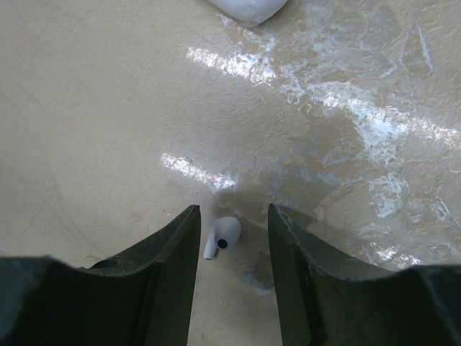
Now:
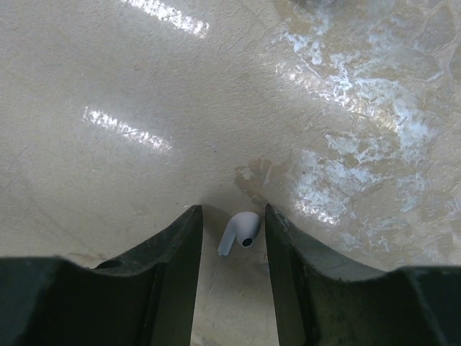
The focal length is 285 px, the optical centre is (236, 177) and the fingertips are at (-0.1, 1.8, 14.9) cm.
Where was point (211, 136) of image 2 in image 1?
[186, 149]
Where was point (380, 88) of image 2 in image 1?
[333, 90]
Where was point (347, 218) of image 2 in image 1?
[320, 224]
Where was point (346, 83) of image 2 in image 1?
[299, 90]
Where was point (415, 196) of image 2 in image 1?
[392, 199]
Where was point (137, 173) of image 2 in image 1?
[133, 184]
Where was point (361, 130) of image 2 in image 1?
[320, 133]
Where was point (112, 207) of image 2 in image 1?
[115, 214]
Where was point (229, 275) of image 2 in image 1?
[212, 284]
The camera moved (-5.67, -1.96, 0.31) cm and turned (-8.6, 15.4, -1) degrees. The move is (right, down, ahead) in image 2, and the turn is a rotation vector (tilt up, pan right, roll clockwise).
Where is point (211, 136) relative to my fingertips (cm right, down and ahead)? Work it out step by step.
Same point in image 1: (186, 149)
Lens distortion: small
Corrected for the turn = (186, 149) rotated by (8.6, -15.4, 1) degrees = (99, 98)
Shift in x = 99 - 211 = -112 px
Pixels from centre = 99 - 236 = -137 px
Depth = (focal length * move right - pixels from centre * move ahead) / shift = (285 * (-5.67) - (-137) * 0.31) / (-112) = (-1615.95 - (-42.47)) / (-112) = -1573.48 / (-112) = 14.0 cm
Right of the camera = (x - centre x) * depth / focal length = (211 - 236) * 14.0 / 285 = -1.2 cm
Down from the camera = (y - centre y) * depth / focal length = (136 - 177) * 14.0 / 285 = -2.0 cm
Offset = (right, down, depth) - fingertips = (-1.2, -2.0, 14.0) - (-0.1, 1.8, 14.9) = (-1.1, -3.8, -0.9) cm
Between the fingers? no
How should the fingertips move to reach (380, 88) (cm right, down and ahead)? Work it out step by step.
Same point in image 1: (333, 90)
Lens distortion: small
Corrected for the turn = (333, 90) rotated by (8.6, -15.4, 1) degrees = (258, 48)
Shift in x = 258 - 380 = -122 px
Pixels from centre = 258 - 236 = 22 px
Depth = (focal length * move right - pixels from centre * move ahead) / shift = (285 * (-5.67) - 22 * 0.31) / (-122) = (-1615.95 - 6.82) / (-122) = -1622.77 / (-122) = 13.3 cm
Right of the camera = (x - centre x) * depth / focal length = (380 - 236) * 13.3 / 285 = 6.7 cm
Down from the camera = (y - centre y) * depth / focal length = (88 - 177) * 13.3 / 285 = -4.2 cm
Offset = (right, down, depth) - fingertips = (6.7, -4.2, 13.3) - (-0.1, 1.8, 14.9) = (6.8, -6.0, -1.6) cm
Between the fingers? no
